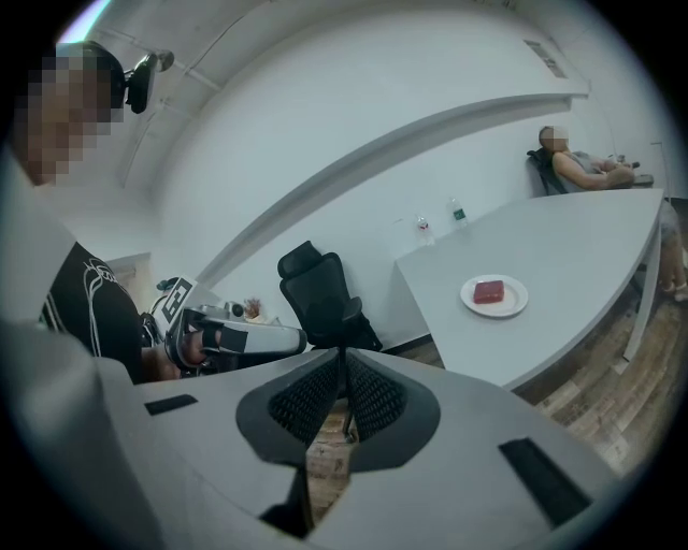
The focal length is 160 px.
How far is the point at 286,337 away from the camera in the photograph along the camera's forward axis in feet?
0.411

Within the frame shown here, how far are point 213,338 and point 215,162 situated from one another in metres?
1.636

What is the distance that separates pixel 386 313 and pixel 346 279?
0.401m

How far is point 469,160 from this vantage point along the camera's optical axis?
2.666 feet

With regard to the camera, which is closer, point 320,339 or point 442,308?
point 442,308

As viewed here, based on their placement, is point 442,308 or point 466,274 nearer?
point 442,308

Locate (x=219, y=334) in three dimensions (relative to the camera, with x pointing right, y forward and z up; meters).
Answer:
(-0.115, 0.125, -0.057)

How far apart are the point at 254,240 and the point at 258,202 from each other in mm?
345

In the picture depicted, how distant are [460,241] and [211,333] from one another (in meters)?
0.949

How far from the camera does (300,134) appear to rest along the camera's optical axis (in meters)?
0.844

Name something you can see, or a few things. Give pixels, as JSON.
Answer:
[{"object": "person", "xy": [581, 161]}, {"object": "plate", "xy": [517, 303]}]

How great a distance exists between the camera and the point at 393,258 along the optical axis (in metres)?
1.088

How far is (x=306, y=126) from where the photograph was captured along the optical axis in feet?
2.697

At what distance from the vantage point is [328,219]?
1092mm

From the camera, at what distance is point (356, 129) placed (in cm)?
78.2

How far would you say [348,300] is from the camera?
107.8 centimetres

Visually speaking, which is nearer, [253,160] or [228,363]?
[228,363]

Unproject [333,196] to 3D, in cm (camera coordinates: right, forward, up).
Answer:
(-6.7, 104.3, 53.1)
